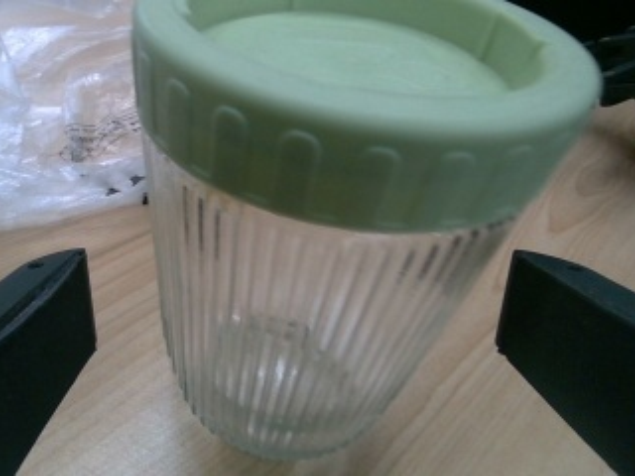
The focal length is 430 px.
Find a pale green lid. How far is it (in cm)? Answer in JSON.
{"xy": [376, 114], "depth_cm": 5.1}
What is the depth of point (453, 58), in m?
0.090
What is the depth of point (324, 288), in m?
0.073
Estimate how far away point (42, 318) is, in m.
0.073
